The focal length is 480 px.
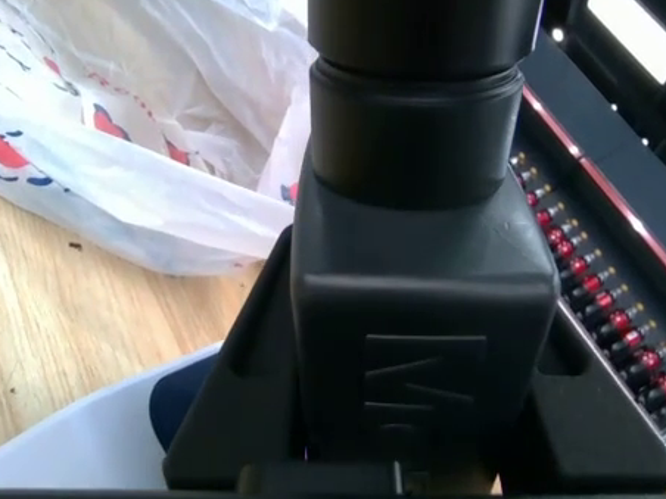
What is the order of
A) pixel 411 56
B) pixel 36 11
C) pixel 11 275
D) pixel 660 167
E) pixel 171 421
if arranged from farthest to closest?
pixel 660 167 > pixel 36 11 > pixel 11 275 > pixel 171 421 > pixel 411 56

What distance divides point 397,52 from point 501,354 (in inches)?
1.66

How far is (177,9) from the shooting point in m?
0.42

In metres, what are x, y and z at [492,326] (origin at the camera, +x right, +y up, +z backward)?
(0.021, -0.010, -0.062)

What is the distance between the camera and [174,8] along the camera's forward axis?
419 millimetres

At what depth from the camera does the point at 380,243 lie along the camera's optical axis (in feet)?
0.21

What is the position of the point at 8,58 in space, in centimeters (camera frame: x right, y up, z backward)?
(-17.2, 10.2, -26.3)

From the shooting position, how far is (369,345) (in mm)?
65

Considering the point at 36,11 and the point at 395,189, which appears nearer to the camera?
the point at 395,189

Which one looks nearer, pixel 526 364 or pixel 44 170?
pixel 526 364

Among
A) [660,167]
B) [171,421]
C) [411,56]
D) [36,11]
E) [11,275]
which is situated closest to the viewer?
[411,56]

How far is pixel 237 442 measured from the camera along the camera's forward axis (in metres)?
0.07

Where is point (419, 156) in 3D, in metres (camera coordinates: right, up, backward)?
(0.012, 0.013, -0.066)

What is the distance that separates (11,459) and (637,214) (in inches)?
95.62

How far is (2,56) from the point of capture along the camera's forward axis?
25.7 cm

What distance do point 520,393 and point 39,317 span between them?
0.17 meters

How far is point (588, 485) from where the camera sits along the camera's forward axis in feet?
0.20

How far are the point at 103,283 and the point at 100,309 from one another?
1.6 centimetres

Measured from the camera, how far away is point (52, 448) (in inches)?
3.93

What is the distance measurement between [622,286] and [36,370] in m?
2.20

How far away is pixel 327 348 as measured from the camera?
6.5cm
